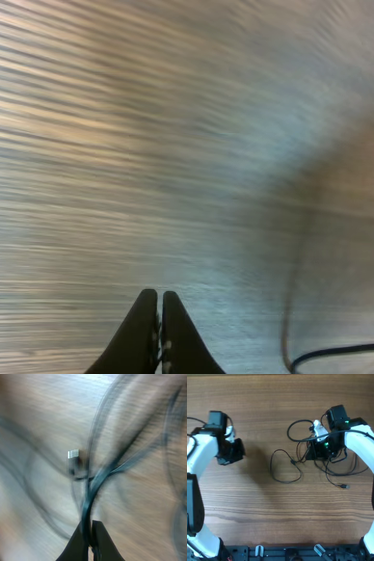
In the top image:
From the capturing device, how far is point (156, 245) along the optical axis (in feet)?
0.44

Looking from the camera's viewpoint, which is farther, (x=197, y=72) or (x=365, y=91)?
(x=365, y=91)

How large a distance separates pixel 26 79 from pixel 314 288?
16.6 centimetres

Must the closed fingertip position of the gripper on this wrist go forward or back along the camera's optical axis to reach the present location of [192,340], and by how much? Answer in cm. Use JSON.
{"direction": "back", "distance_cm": 3.0}

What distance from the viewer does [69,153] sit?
0.359 feet

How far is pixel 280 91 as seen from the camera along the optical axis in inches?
5.14

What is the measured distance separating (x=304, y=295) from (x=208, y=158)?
3.94 inches

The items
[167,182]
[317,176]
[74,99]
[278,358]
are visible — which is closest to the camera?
[74,99]

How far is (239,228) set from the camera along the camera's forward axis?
0.15 meters

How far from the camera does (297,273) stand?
0.17m

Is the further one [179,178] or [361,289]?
[361,289]

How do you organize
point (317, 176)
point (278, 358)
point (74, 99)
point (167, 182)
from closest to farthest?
point (74, 99) < point (167, 182) < point (317, 176) < point (278, 358)

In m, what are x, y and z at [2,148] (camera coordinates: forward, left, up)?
(0.101, 0.057, 0.012)

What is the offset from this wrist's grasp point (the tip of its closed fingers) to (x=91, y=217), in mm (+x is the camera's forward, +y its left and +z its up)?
(25, 27, 23)

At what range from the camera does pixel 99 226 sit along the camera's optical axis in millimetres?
123

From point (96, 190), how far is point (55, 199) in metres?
0.01

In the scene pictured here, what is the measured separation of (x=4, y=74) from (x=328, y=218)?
5.83 inches

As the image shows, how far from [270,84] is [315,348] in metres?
0.16

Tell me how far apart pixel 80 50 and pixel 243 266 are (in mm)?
113

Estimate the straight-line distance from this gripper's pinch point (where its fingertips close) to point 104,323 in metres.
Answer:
0.06

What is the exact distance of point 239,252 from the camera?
153mm

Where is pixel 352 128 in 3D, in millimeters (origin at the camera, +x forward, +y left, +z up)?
(151, -71, 25)

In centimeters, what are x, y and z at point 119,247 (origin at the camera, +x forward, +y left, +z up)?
(12.9, 2.6, -2.4)

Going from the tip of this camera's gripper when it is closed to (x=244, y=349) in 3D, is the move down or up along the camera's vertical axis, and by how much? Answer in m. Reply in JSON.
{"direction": "down", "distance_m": 0.052}

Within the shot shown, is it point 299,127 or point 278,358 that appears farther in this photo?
point 278,358

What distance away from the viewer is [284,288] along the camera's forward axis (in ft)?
0.57

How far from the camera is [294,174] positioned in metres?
0.15
